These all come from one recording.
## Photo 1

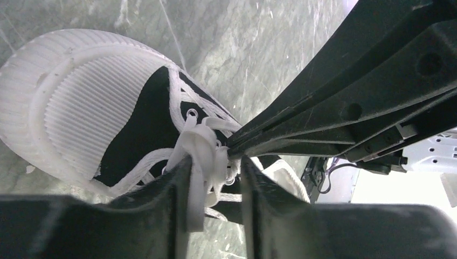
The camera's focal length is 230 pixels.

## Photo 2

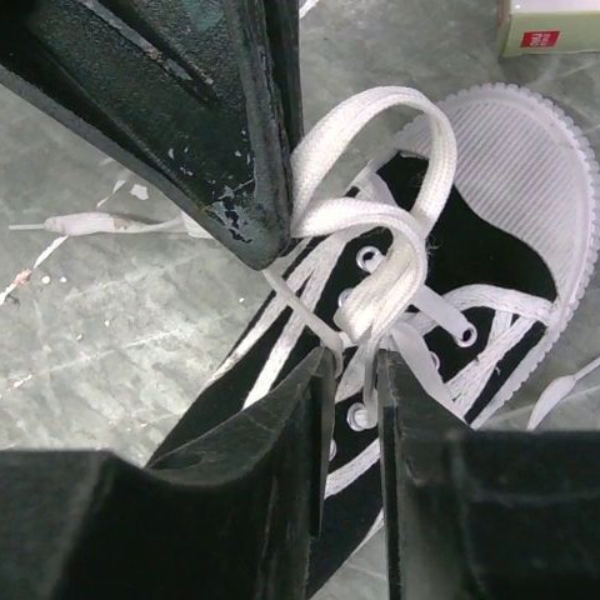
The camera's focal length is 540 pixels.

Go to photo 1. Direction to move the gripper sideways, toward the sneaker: left.
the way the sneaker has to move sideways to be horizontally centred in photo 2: left.
